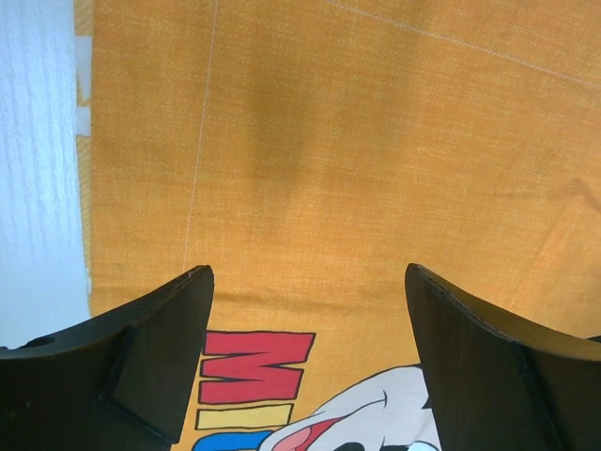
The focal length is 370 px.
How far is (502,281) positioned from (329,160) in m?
0.17

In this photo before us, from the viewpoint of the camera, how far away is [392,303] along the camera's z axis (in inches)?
10.00

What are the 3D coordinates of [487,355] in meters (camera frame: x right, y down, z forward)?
(0.039, 0.028, 0.078)

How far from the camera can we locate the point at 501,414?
2.88 inches

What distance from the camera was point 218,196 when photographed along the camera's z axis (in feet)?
0.63

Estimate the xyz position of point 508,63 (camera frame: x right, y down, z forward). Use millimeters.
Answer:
(105, -84, 188)

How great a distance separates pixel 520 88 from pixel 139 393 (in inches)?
8.73

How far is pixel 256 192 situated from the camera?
0.20 m

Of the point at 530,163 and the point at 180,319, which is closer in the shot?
the point at 180,319

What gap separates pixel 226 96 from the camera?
169 millimetres

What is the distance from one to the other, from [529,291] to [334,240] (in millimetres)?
170

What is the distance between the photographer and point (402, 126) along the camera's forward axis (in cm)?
19.3

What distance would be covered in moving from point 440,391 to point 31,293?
0.691ft

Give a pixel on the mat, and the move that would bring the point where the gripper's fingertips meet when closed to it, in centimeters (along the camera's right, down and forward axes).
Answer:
[356,169], offset (2.7, -5.0, 5.1)

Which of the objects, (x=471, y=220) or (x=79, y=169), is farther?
(x=471, y=220)

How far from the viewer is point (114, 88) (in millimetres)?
158

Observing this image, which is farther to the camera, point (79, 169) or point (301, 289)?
point (301, 289)

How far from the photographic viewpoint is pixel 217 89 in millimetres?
167
